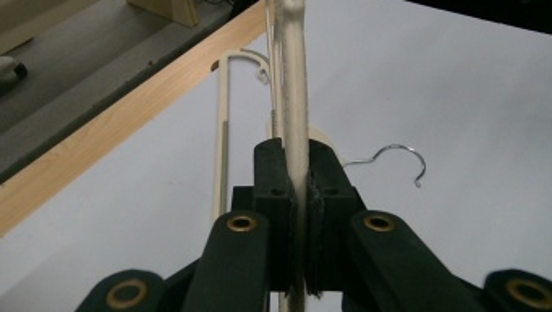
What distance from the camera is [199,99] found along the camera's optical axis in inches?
17.49

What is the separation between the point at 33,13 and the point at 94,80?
386 millimetres

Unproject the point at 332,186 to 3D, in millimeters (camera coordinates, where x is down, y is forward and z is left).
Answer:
(7, 80, -13)

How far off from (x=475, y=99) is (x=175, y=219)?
349 millimetres

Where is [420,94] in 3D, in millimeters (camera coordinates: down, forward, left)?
(-72, 415, -166)

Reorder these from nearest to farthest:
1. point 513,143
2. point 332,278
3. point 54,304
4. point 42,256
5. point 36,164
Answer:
point 332,278, point 54,304, point 42,256, point 513,143, point 36,164

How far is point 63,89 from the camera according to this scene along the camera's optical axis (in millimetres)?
1481

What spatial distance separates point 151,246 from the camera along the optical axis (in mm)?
323

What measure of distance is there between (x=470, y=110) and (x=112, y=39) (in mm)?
1754

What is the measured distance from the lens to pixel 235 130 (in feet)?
1.332

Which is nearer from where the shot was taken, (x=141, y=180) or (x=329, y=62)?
(x=141, y=180)

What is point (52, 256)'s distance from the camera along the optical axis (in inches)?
12.76

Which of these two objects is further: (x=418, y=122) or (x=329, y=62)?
(x=329, y=62)

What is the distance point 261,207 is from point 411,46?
46.3 centimetres

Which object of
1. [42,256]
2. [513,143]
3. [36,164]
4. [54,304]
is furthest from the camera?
[36,164]

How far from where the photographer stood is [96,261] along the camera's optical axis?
318 mm

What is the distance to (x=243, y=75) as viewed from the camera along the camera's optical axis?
46.7cm

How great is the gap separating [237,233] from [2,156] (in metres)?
1.582

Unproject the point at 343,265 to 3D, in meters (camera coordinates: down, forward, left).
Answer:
(0.024, 0.077, -0.014)

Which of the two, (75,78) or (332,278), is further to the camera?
(75,78)

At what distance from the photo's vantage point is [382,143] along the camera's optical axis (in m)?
0.376

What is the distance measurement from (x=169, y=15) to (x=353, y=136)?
5.453ft

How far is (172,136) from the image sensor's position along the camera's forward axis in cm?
40.8
